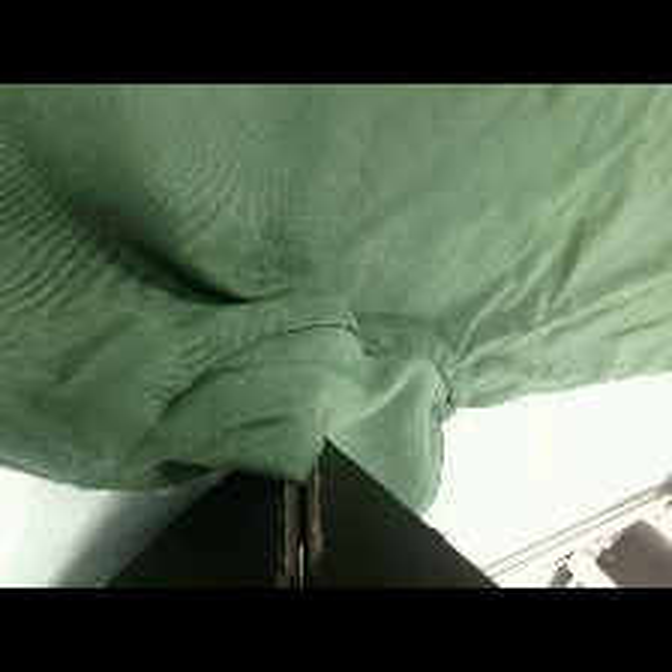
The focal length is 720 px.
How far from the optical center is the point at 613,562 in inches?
25.36

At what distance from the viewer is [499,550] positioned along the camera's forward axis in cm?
46.2

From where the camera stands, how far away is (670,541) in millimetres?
669

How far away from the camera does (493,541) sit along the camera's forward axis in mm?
447
